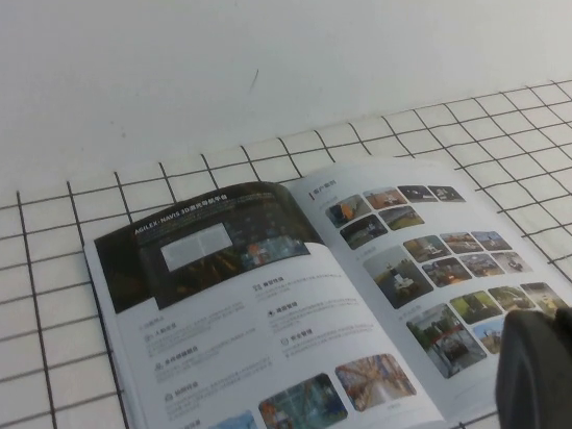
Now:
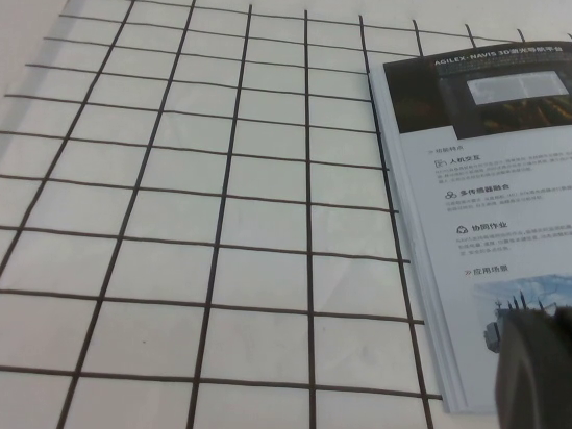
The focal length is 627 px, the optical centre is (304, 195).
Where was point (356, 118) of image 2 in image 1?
[80, 305]
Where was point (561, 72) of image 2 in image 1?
[226, 223]
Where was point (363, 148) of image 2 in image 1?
[89, 336]
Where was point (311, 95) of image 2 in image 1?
[38, 294]
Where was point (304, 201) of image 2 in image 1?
[49, 410]
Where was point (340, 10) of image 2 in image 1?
[49, 183]
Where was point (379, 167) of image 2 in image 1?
[105, 351]
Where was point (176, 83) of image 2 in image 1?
out of view
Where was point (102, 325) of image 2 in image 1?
out of view
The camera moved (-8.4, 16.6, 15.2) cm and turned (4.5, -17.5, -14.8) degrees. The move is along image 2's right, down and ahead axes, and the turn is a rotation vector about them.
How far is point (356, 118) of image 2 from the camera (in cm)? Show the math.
Same point in image 1: (80, 305)
Lens distortion: small
With the camera's turn undone = (80, 305) rotated by (-4.5, 17.5, 14.8) degrees = (252, 313)
Shift in y = 313 − 118 = 195 px
Pixels from centre = 313 − 195 = 118 px
Depth = (focal length × move down − pixels from centre × move ahead) / shift = (627 × 16.6 − 118 × 15.2) / 195 = (10408.2 − 1793.6) / 195 = 8614.6 / 195 = 44.2 cm
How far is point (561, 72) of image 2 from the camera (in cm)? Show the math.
Same point in image 1: (226, 223)
Lens distortion: small
With the camera's turn undone = (226, 223) rotated by (-4.5, 17.5, 14.8) degrees = (406, 277)
Shift in y = 277 − 72 = 205 px
Pixels from centre = 277 − 195 = 82 px
Depth = (focal length × move down − pixels from centre × move ahead) / shift = (627 × 16.6 − 82 × 15.2) / 205 = (10408.2 − 1246.4) / 205 = 9161.8 / 205 = 44.7 cm
